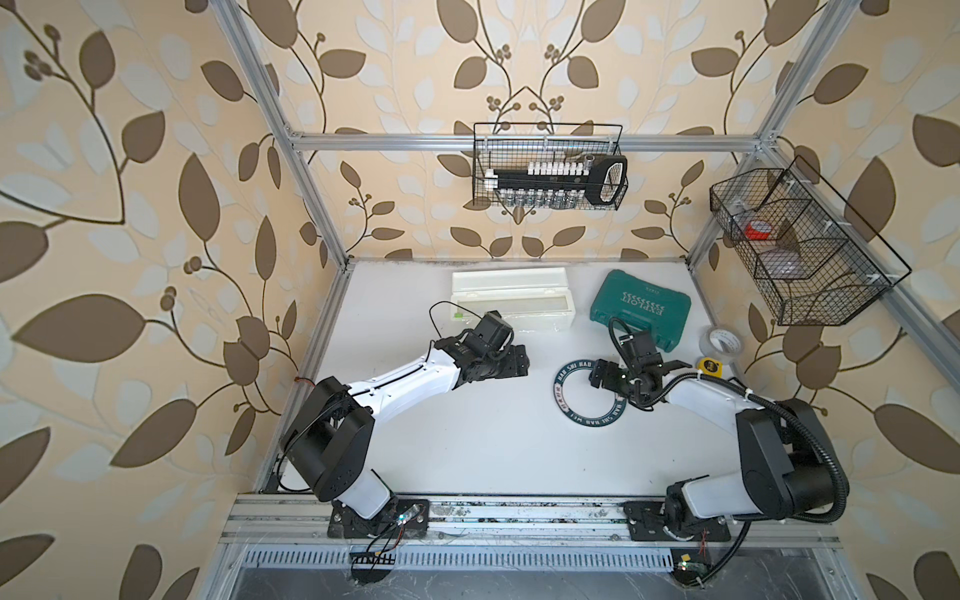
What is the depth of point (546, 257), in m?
1.265
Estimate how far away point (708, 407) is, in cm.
55.3
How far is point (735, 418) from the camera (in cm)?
47.5
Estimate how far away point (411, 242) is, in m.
1.208
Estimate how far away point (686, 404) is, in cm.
60.3
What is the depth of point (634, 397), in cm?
83.7
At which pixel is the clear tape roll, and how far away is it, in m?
(717, 343), 1.030 m
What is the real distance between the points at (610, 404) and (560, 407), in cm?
12.4
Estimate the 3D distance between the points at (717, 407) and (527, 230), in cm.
77.1
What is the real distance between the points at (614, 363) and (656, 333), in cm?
22.4
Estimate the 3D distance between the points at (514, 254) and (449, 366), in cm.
72.8
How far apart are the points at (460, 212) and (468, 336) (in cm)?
54.5
